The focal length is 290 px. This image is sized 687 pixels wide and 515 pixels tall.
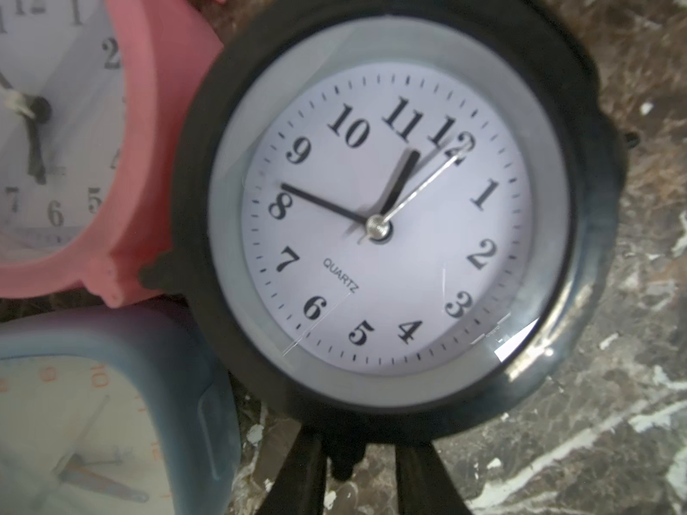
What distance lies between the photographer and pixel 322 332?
82 millimetres

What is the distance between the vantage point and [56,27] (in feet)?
0.29

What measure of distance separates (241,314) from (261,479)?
0.09 meters

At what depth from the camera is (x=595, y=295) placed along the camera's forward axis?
5.9 cm

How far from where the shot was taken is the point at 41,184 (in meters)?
0.10

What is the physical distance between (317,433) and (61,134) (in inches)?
4.47

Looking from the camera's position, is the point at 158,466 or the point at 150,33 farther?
the point at 158,466

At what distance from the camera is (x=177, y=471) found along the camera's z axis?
0.09 m

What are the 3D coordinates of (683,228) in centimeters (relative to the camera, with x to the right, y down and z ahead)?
(11.2, -0.9, 8.8)

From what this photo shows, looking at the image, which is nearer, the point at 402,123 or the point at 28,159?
the point at 402,123

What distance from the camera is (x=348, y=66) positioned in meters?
0.07

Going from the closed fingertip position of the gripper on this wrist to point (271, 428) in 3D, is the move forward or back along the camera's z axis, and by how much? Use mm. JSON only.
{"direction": "forward", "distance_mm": 29}

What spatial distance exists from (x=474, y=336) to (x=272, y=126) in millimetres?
74

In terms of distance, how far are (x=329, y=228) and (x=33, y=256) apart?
8.9cm

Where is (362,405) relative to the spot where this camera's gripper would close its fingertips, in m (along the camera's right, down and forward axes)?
(-0.001, -0.015, -0.023)

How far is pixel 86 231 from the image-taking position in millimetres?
81

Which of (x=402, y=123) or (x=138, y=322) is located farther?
(x=138, y=322)

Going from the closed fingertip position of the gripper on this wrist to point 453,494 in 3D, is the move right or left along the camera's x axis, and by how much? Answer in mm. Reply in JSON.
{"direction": "right", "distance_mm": 17}

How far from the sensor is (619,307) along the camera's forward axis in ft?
0.31

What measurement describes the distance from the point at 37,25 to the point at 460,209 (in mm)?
132

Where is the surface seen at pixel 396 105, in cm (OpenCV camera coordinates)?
(1.3, -3.6, 7.2)

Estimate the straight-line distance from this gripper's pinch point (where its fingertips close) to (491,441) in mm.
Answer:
56

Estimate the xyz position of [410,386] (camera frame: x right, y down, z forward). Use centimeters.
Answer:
(1.8, 3.1, 7.4)

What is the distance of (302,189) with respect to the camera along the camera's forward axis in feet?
0.26

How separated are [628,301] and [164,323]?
0.16 m
